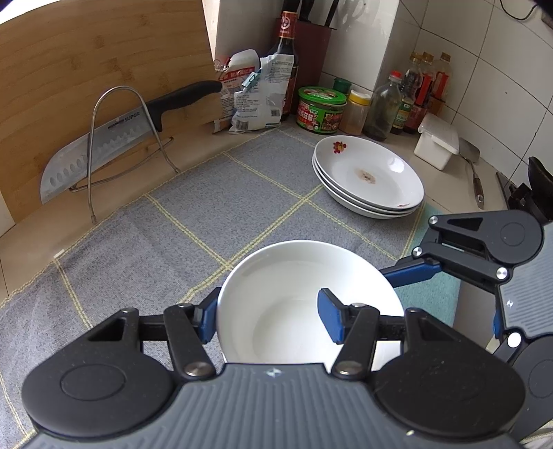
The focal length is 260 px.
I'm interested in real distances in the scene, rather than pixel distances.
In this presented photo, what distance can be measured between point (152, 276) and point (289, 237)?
158 millimetres

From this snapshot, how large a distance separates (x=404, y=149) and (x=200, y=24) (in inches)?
20.26

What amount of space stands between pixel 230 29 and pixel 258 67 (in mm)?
101

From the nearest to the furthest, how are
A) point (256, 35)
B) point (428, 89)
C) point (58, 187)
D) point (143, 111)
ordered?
point (58, 187) → point (143, 111) → point (256, 35) → point (428, 89)

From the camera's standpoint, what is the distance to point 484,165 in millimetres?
660

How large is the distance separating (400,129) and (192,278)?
625mm

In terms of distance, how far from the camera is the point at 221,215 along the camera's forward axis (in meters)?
0.306

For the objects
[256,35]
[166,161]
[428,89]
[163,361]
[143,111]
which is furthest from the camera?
[428,89]

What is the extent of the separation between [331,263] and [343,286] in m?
0.018

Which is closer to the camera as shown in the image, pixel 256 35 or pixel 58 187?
pixel 58 187

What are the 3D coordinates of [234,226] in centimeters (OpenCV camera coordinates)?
(-4.5, -0.6, 29.8)

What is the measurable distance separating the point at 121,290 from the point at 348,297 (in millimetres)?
210

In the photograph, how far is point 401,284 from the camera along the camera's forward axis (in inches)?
5.96

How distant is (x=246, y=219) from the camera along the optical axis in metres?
0.309

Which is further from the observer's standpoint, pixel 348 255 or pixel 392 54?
pixel 392 54

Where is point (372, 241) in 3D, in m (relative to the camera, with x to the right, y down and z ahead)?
(0.127, 0.014, 0.315)

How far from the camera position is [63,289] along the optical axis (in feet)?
0.655

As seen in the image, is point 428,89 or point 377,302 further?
point 428,89

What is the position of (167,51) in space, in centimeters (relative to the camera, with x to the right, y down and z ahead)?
(-14.8, -24.9, 27.2)

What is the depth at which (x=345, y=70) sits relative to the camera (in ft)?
1.651

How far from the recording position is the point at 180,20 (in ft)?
0.862

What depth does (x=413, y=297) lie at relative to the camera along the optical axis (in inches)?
10.50

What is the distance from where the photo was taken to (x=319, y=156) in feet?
1.197
